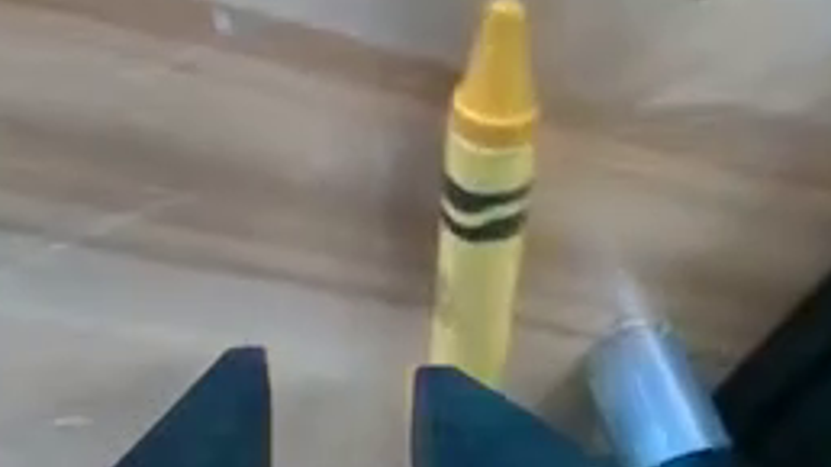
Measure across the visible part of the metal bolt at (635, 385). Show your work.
Actual span ≈ 1.3 cm
Edges: (597, 406), (687, 357)
Span in pixels = √((687 - 597)² + (406 - 357)²) = 102 px
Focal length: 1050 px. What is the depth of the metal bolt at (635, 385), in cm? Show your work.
Distance from the camera = focal length · actual span / span in pixels = 1050 · 1.3 / 102 = 13.4 cm
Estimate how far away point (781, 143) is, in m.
0.12
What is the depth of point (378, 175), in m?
0.11
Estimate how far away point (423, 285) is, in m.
0.12
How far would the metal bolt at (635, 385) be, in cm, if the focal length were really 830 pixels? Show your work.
Distance from the camera = focal length · actual span / span in pixels = 830 · 1.3 / 102 = 10.6 cm
